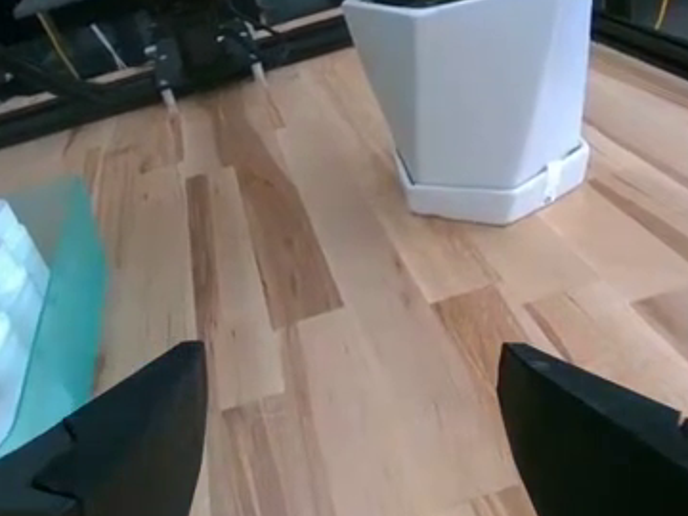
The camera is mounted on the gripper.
Along the viewing direction, how far away is the point at column 559, row 327? Tell me briefly.
Maybe 31.8 centimetres.
camera to the point at column 490, row 50 distance pls
Tell me briefly.
About 33.3 centimetres.
How far away does the point at column 631, row 237 sit from the point where this was shot? Answer in a sentence.
It's about 36.3 centimetres away.
i need the depth for the point at column 174, row 427
Tell me briefly.
Roughly 8.3 centimetres from the viewpoint.
Please identify which of the point at column 258, row 293 and the point at column 390, row 150 is nearest the camera. Answer in a sentence.
The closer one is the point at column 258, row 293.
Checking: how far is the point at column 490, row 50 from the point at column 174, row 427? Answer in a sentence.
They're about 30.0 centimetres apart.
